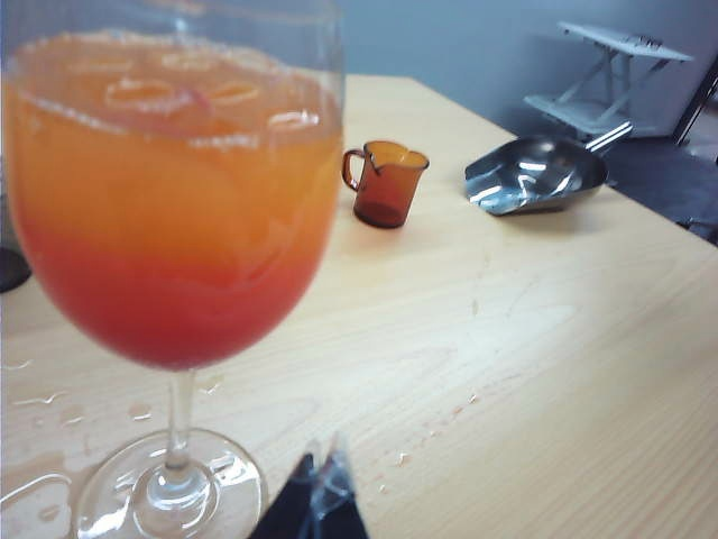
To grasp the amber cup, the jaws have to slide right.
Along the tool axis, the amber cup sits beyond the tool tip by 13.6 inches.
